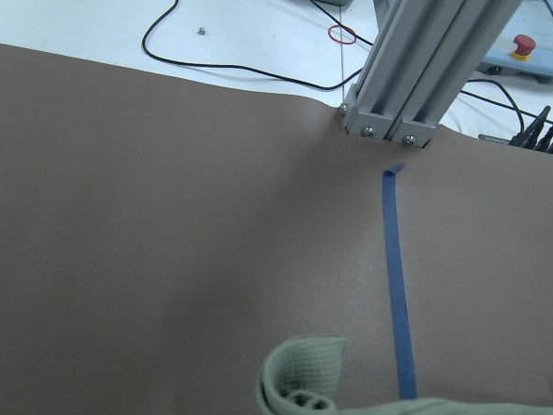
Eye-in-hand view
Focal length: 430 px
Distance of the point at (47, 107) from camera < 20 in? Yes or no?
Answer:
Yes
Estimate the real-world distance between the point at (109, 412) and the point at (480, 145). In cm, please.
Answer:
Close to 33.0 cm.
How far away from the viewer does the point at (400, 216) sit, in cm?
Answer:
29.8 cm from the camera.
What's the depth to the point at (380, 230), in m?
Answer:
It's 0.287 m away.
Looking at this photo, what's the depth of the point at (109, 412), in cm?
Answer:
Estimated at 19.5 cm.
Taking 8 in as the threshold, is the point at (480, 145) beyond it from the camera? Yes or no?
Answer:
Yes
